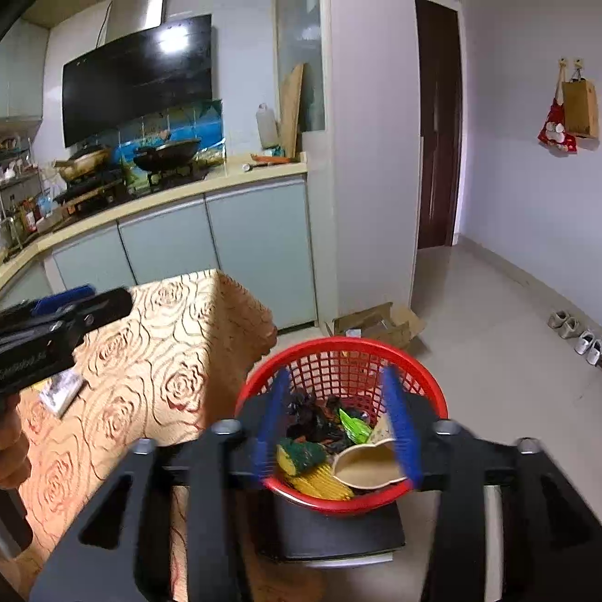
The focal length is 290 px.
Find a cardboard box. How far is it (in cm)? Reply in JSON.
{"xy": [394, 324], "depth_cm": 106.0}
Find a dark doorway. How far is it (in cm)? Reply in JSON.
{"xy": [441, 80], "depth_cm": 144.6}
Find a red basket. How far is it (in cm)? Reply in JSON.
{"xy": [340, 366], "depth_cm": 35.1}
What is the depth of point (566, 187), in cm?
114.1
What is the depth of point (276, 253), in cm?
110.9
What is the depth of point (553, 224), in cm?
131.4
